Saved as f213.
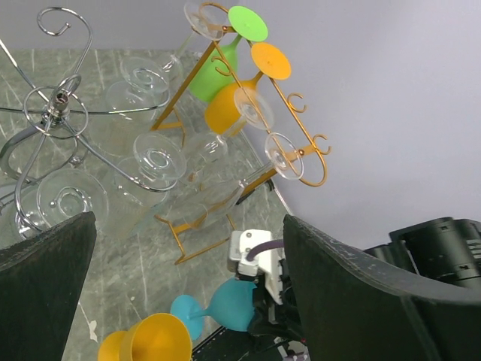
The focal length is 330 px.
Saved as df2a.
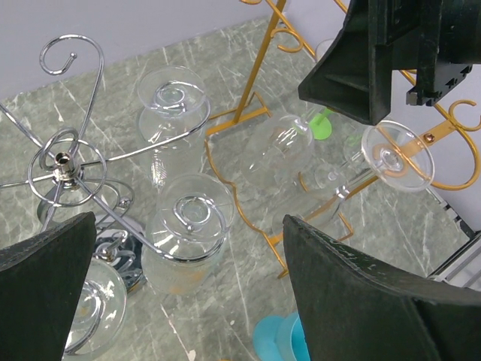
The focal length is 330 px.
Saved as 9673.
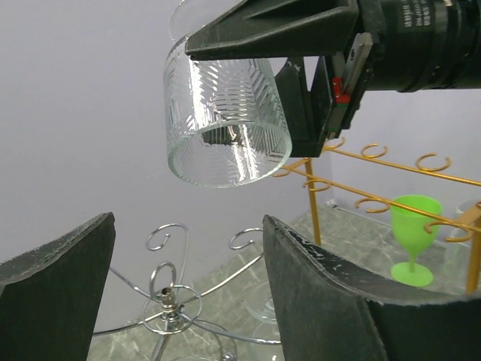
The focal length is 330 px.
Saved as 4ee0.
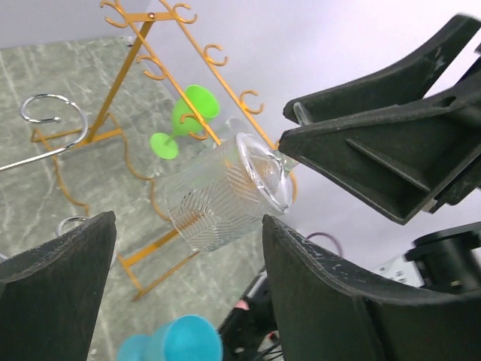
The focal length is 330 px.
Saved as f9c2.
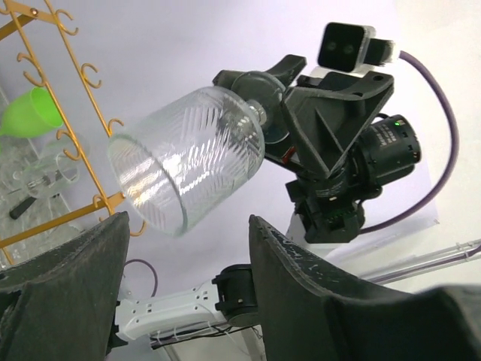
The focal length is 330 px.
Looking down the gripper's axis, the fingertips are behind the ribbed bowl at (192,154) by 1.1 in.
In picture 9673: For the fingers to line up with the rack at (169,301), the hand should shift 0.9 in to the left.
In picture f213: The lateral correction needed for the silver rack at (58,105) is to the left.
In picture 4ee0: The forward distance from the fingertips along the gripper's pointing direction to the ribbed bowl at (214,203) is 1.8 in.
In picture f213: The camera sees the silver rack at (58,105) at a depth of 11.1 in.
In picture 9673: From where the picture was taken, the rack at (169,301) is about 11.3 in away.
